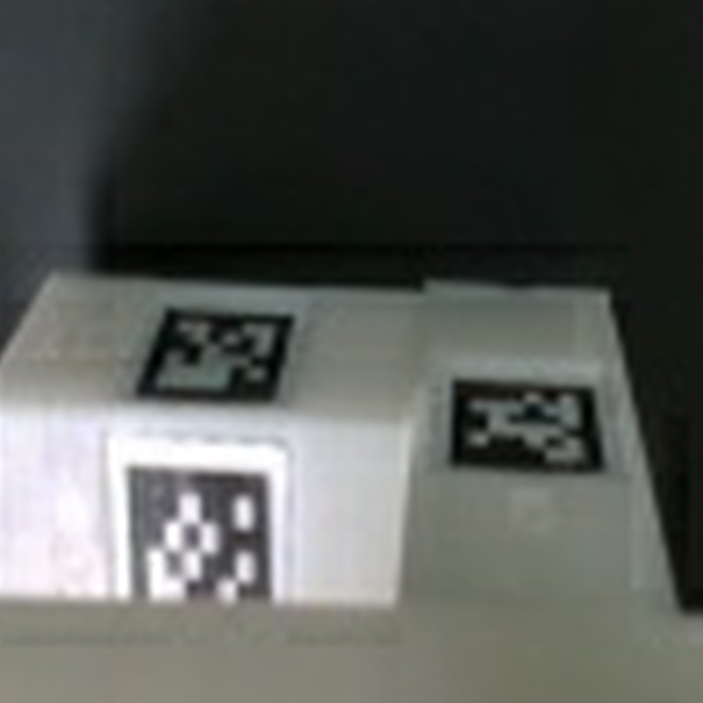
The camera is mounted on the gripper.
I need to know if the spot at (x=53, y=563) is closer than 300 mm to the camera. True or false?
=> true
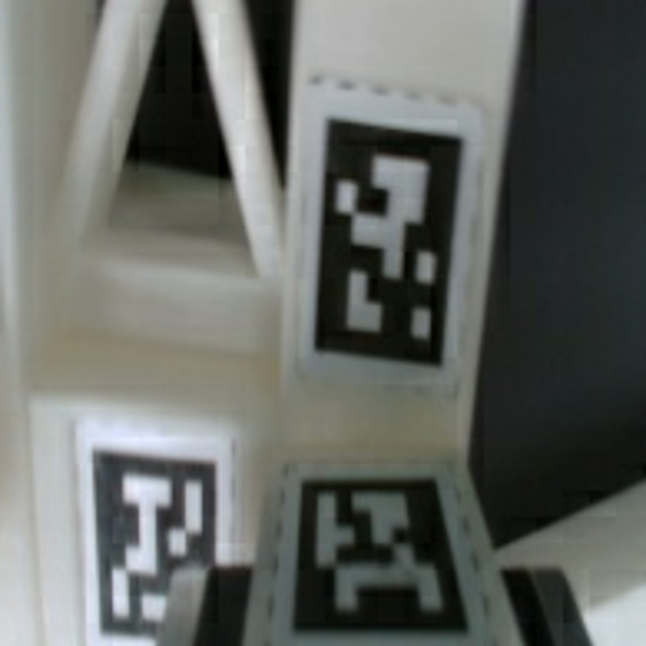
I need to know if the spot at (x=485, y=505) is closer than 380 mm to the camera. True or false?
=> true
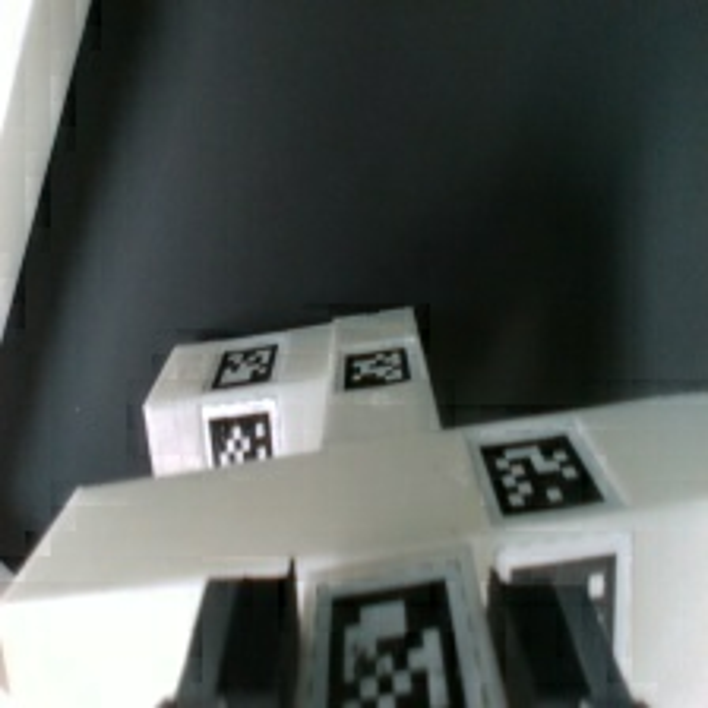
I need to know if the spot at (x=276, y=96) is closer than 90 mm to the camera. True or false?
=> false
